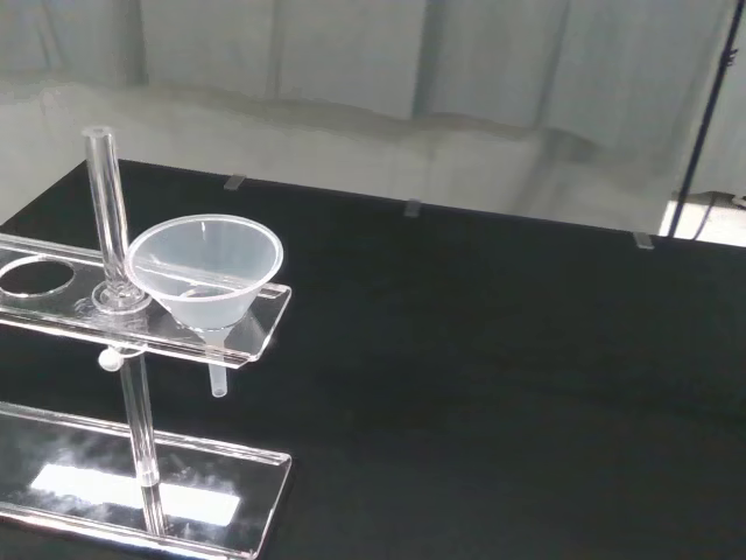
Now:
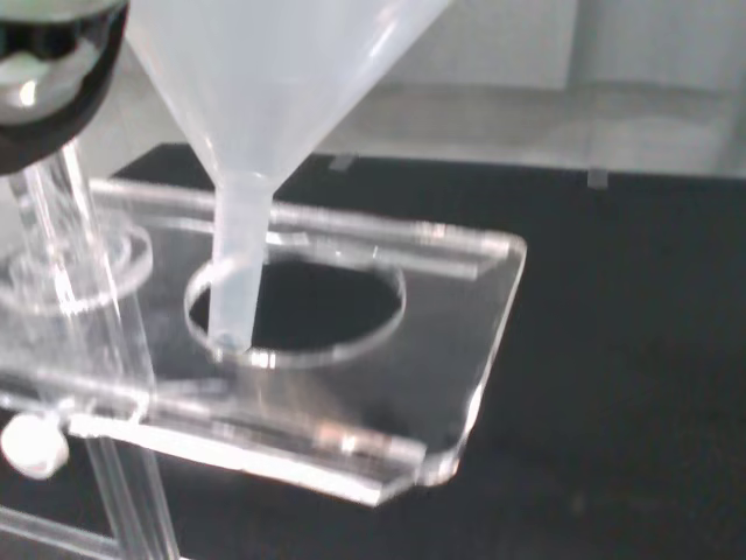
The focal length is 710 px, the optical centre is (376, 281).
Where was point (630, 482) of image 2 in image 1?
[379, 404]
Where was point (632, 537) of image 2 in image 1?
[373, 431]
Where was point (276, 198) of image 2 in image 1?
[185, 213]
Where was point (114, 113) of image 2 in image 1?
[37, 103]
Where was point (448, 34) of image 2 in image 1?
[323, 71]
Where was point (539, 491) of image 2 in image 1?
[331, 409]
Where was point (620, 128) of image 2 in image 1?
[454, 151]
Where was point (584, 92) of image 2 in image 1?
[427, 122]
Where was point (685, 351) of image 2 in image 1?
[432, 332]
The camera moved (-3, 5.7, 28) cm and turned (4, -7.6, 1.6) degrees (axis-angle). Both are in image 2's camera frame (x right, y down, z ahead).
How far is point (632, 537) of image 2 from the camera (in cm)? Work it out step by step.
Same point in image 1: (373, 431)
Lens distortion: small
With the camera's turn undone = (373, 431) rotated by (-4, 7.6, -1.6) degrees = (474, 484)
Disparity in x = 474 − 632 = -158 px
Pixels from centre = 474 − 376 = 98 px
Depth = (focal length × move right − pixels from centre × move ahead) / disparity = (710 × (-3) − 98 × 28) / (-158) = (-2130 − 2744) / (-158) = -4874 / (-158) = 30.8 cm
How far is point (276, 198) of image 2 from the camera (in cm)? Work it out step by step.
Same point in image 1: (185, 213)
Lens distortion: small
With the camera's turn undone = (185, 213) rotated by (-4, 7.6, -1.6) degrees = (283, 268)
Disparity in y = 268 − 198 = 70 px
Pixels from centre = 268 − 281 = -13 px
Depth = (focal length × move down − pixels from centre × move ahead) / disparity = (710 × 5.7 − (-13) × 28) / 70 = (4047 − (-364)) / 70 = 4411 / 70 = 63.0 cm
